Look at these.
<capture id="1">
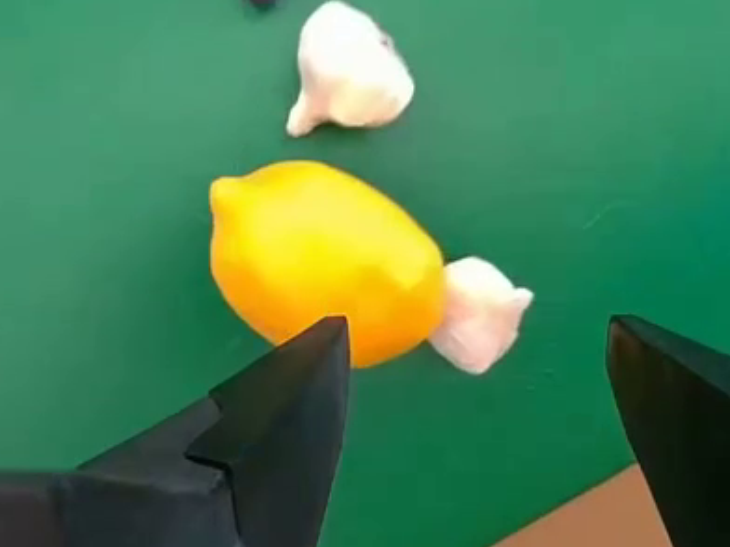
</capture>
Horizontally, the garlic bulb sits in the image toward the right.
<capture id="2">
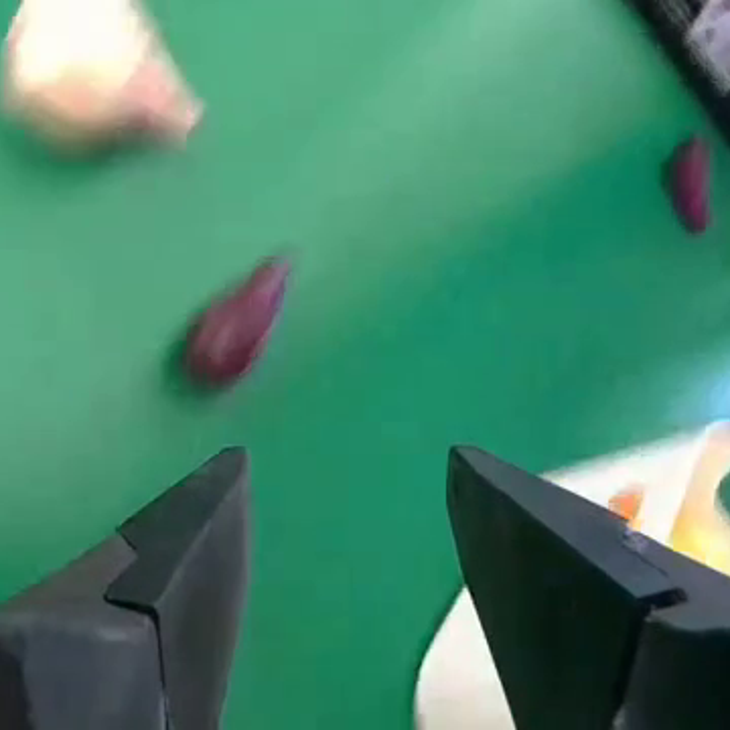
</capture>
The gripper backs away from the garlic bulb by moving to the right.
